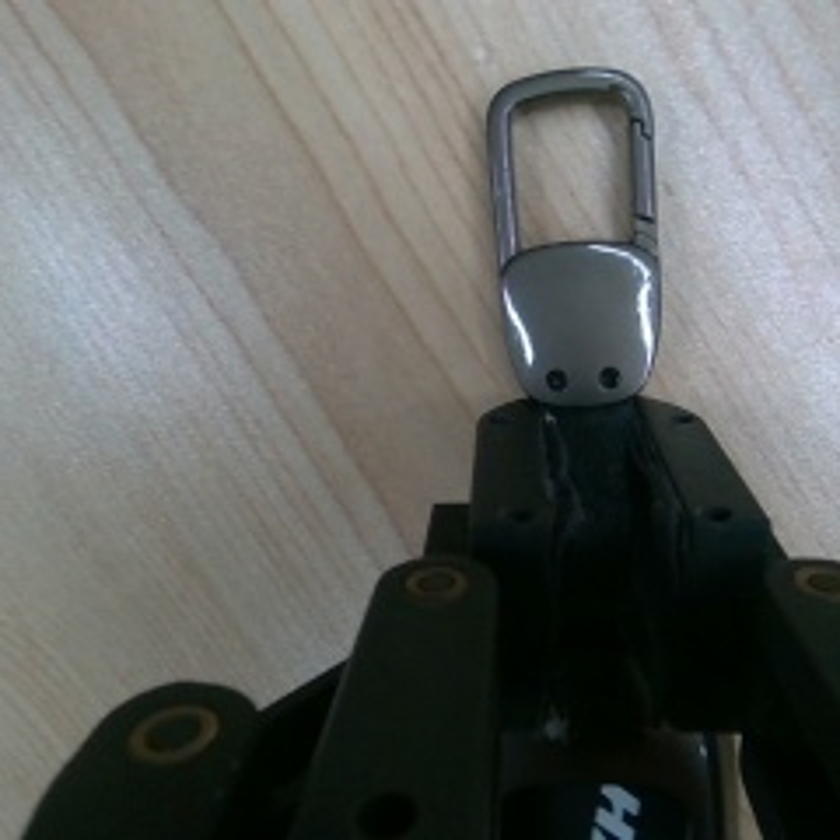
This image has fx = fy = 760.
**Question:** How far off is the metal carabiner keychain clip from whoever took this picture? Report lengths in inches.
**Answer:** 3.3

**Question:** would the metal carabiner keychain clip be more than 2 inches across
Answer yes or no.
**Answer:** No

